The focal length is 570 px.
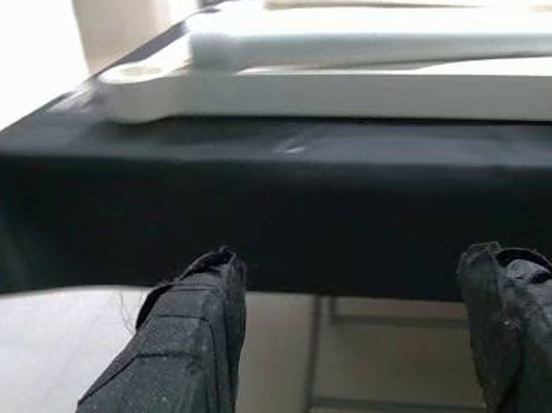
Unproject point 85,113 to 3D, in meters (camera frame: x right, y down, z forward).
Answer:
(-0.160, -0.078, 0.491)

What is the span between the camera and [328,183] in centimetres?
37.8

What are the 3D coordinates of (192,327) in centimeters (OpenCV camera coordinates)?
(-1.1, 1.6, 7.5)

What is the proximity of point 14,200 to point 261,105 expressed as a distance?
0.199m

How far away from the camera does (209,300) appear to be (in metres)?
0.082

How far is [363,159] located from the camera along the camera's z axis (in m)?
0.376

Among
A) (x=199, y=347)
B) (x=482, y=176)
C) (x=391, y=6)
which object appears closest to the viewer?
(x=199, y=347)

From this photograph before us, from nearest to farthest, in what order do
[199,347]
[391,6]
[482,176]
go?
1. [199,347]
2. [482,176]
3. [391,6]

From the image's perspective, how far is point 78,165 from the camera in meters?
0.414

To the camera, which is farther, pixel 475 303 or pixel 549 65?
pixel 549 65

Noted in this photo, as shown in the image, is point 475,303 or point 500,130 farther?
point 500,130

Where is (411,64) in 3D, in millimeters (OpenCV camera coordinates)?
(106, -111, 443)

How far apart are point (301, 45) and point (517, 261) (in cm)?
37.6

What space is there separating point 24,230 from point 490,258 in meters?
0.409

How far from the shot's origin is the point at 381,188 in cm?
37.0

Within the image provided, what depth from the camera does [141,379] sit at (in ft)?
0.221

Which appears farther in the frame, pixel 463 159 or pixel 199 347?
pixel 463 159

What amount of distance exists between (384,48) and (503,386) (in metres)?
0.391

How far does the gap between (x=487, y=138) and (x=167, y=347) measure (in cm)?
36.5

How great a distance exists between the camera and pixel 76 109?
1.651ft

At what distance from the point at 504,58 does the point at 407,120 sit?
9.0 centimetres

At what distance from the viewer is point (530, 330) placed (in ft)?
0.243

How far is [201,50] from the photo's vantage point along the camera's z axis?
449 mm
